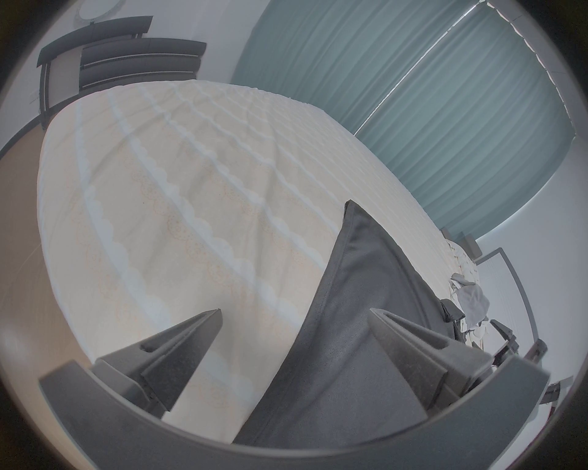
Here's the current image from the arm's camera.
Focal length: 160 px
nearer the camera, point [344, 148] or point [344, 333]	point [344, 333]
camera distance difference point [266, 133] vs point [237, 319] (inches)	7
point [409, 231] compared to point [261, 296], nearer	point [261, 296]
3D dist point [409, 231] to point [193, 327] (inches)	24
